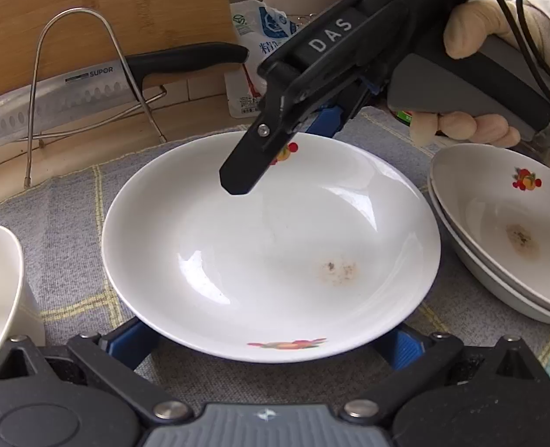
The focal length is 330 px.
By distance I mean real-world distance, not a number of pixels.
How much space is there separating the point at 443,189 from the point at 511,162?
0.106 metres

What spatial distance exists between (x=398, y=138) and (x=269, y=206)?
0.194 metres

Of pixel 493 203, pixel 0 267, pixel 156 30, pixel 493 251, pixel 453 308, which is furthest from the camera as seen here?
pixel 156 30

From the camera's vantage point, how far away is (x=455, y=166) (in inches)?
8.90

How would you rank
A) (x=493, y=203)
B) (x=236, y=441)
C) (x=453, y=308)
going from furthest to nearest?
(x=493, y=203) → (x=453, y=308) → (x=236, y=441)

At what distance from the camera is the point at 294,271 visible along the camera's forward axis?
0.564ft

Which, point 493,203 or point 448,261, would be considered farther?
point 493,203

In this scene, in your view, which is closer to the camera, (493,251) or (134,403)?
(134,403)

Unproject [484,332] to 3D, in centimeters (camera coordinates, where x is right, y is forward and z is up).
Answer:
(11.7, 14.6, -5.9)

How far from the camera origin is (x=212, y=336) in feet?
0.413

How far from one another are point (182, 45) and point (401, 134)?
0.252 metres

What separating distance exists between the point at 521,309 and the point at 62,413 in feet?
0.656

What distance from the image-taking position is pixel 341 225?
19.6cm

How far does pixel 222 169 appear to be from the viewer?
0.519 ft

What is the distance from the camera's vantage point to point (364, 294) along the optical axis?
0.153 meters

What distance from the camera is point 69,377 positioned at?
0.077 m

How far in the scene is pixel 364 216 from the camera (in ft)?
0.652

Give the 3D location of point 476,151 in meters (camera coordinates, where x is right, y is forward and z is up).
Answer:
(0.170, 0.232, 0.062)

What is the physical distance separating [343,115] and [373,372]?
0.177 meters

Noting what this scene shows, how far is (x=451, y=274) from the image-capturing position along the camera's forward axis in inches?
7.07

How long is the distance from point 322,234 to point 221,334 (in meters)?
0.088

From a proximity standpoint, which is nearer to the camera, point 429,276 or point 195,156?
point 429,276

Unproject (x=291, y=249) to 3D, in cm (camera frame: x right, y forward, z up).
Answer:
(0.9, 18.4, -1.5)
